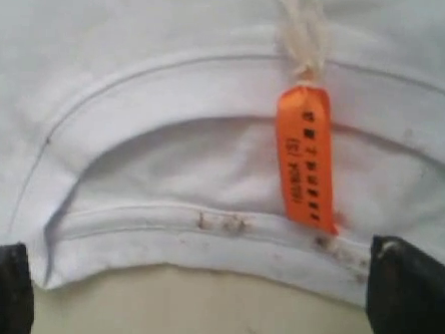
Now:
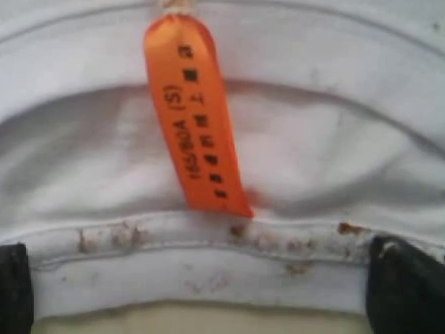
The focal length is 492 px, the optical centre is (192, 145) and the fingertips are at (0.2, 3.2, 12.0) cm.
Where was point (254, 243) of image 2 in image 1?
[333, 254]
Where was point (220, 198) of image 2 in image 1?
[314, 219]
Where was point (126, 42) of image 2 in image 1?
[259, 84]
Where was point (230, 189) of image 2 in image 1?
[322, 214]
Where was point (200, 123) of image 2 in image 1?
[309, 167]
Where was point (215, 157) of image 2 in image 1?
[316, 192]
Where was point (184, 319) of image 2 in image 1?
[267, 292]
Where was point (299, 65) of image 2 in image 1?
[395, 123]
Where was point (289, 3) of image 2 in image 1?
[396, 76]
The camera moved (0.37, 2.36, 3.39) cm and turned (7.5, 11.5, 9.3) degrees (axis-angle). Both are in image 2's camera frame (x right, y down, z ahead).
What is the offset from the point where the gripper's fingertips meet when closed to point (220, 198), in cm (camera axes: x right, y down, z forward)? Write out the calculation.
Same point in image 1: (314, 219)
Lens distortion: small
With the camera's turn undone = (314, 219) rotated by (-7.5, -11.5, -9.3) degrees = (230, 270)
Shift in y = 270 − 198 = 72 px
Pixels from centre = 270 − 145 = 125 px
Depth = (focal length × move down − pixels from centre × move ahead) ÷ shift = (492 × 2.36 − 125 × 3.39) ÷ 72 = (1161.12 − 423.75) ÷ 72 = 737.37 ÷ 72 = 10.2 cm
Right of the camera = (x − centre x) × depth ÷ focal length = (220 − 192) × 10.2 ÷ 492 = 0.6 cm
Down from the camera = (y − centre y) × depth ÷ focal length = (198 − 145) × 10.2 ÷ 492 = 1.1 cm
Offset = (right, down, depth) − fingertips = (0.6, 1.1, 10.2) − (0.2, 3.2, 12.0) = (0.4, -2.1, -1.8) cm
If I closed now, would that point be between the fingertips? no
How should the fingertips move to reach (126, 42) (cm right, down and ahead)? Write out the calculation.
Same point in image 1: (259, 84)
Lens distortion: small
With the camera's turn undone = (259, 84) rotated by (-7.5, -11.5, -9.3) degrees = (155, 147)
Shift in y = 147 − 42 = 105 px
Pixels from centre = 147 − 145 = 2 px
Depth = (focal length × move down − pixels from centre × move ahead) ÷ shift = (492 × 2.36 − 2 × 3.39) ÷ 105 = (1161.12 − 6.78) ÷ 105 = 1154.34 ÷ 105 = 11.0 cm
Right of the camera = (x − centre x) × depth ÷ focal length = (126 − 192) × 11.0 ÷ 492 = -1.5 cm
Down from the camera = (y − centre y) × depth ÷ focal length = (42 − 145) × 11.0 ÷ 492 = -2.3 cm
Offset = (right, down, depth) − fingertips = (-1.5, -2.3, 11.0) − (0.2, 3.2, 12.0) = (-1.7, -5.5, -1.0) cm
If I closed now, would that point be between the fingertips? no
